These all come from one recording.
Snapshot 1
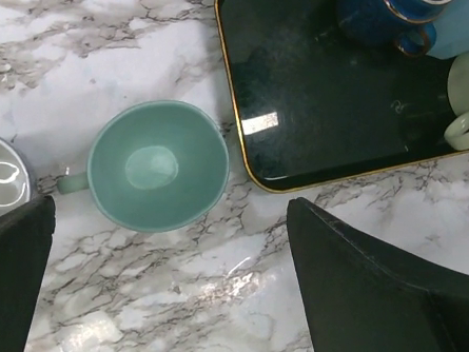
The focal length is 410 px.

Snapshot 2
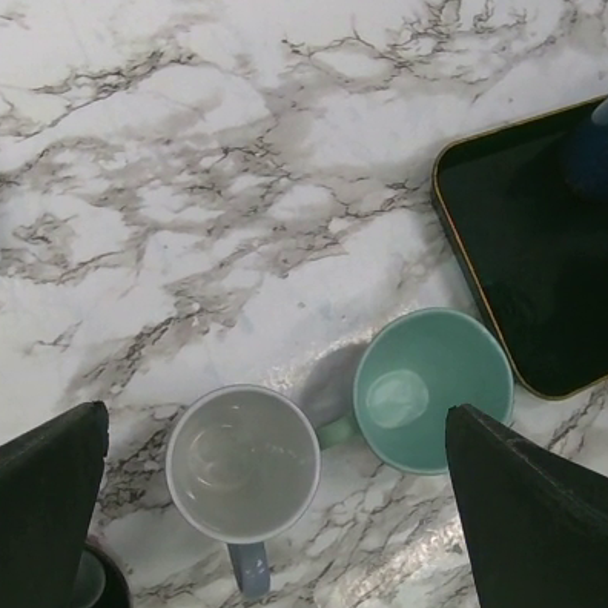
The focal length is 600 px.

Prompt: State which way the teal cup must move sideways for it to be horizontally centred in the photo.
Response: left

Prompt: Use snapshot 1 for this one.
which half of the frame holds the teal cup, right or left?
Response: left

